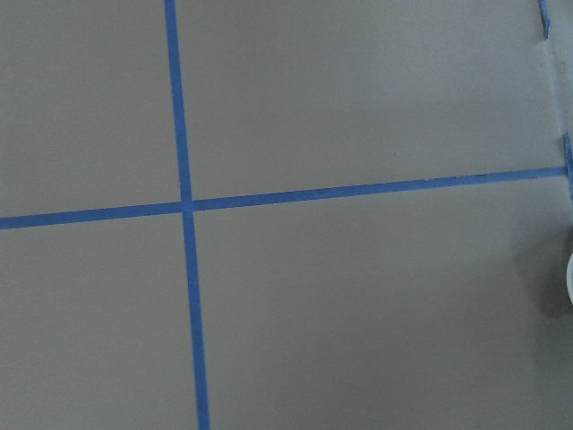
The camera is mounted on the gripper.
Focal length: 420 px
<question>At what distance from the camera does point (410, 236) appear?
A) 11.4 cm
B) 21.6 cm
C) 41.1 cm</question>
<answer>C</answer>
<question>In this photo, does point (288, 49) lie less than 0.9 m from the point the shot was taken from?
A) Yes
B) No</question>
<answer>A</answer>
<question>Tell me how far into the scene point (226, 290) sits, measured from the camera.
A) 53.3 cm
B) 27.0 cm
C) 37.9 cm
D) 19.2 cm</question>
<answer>C</answer>
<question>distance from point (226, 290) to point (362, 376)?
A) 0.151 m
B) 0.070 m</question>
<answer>A</answer>
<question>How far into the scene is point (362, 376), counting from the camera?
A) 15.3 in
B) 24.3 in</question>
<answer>A</answer>
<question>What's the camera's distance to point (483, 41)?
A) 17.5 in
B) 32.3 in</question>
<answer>A</answer>
